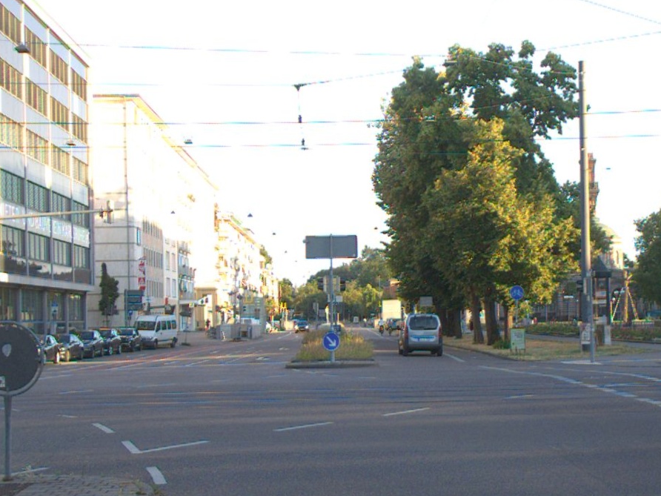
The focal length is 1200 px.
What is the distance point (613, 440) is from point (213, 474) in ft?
19.0

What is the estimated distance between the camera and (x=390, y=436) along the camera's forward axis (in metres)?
16.2

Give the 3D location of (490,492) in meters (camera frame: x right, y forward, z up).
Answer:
(1.50, 11.15, -2.19)

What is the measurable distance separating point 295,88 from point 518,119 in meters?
44.1

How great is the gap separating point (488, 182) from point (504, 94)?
35.8 ft

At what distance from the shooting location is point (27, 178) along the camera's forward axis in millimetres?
80948

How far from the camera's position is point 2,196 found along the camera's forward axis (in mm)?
75638

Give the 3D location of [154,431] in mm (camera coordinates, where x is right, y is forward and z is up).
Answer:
(-2554, 17355, -2534)

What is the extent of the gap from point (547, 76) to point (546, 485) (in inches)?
2298

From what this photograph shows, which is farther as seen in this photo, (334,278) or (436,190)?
(436,190)

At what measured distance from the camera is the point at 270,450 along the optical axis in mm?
14717

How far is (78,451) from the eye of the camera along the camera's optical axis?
15175 millimetres

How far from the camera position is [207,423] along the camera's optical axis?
18.2 m

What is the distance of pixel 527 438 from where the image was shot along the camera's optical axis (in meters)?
15.9

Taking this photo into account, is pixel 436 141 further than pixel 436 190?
Yes

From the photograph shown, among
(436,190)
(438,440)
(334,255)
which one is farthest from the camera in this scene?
(436,190)

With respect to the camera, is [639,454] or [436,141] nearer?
[639,454]

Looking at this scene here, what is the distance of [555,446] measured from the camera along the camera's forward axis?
14958 mm

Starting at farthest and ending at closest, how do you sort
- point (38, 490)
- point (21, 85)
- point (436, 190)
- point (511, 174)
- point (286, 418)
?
1. point (21, 85)
2. point (436, 190)
3. point (511, 174)
4. point (286, 418)
5. point (38, 490)

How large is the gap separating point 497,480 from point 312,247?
34.4m

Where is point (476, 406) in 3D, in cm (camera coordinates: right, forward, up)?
(252, 2045, -260)

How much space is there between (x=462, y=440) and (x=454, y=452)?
130 cm

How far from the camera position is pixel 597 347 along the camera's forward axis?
172 ft
